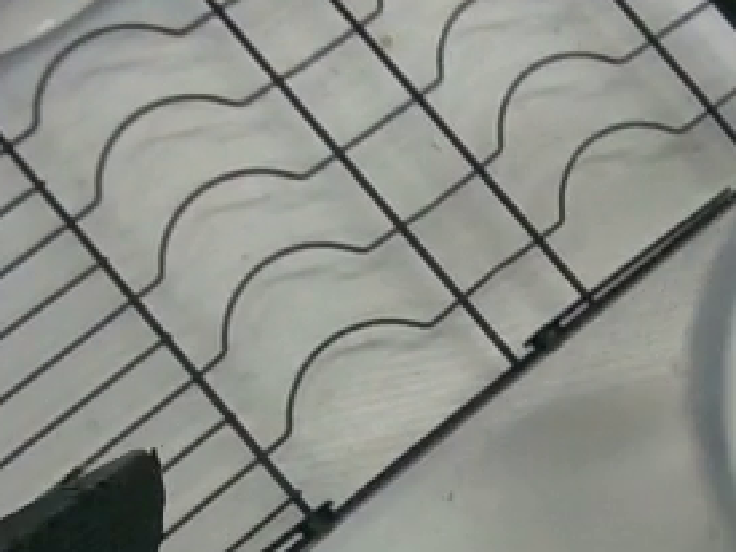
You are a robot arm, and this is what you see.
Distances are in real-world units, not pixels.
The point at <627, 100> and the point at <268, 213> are 6.1 inches apart.
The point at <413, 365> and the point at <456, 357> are 0.7 inches apart.
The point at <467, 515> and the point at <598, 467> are 2.1 inches apart.
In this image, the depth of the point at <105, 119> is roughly 16.4 inches.
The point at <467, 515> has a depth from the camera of 15.1 inches.
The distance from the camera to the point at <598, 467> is 15.3 inches.
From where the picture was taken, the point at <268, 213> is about 16.1 inches away.
